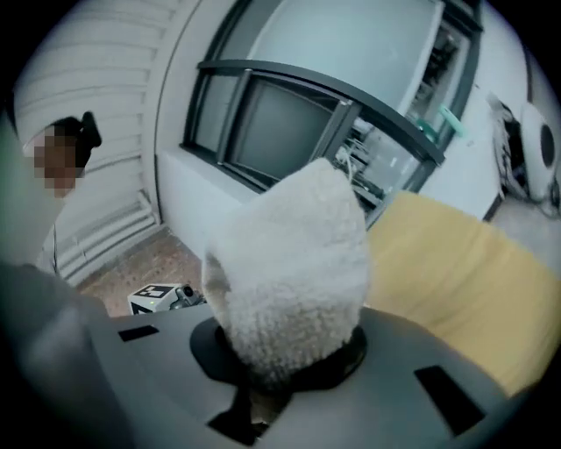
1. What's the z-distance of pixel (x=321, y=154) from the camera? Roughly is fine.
80 cm.
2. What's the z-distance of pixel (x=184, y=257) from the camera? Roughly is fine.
134 cm.
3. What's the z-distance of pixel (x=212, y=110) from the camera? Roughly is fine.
101 cm.
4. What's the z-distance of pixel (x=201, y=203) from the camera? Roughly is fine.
103 cm.
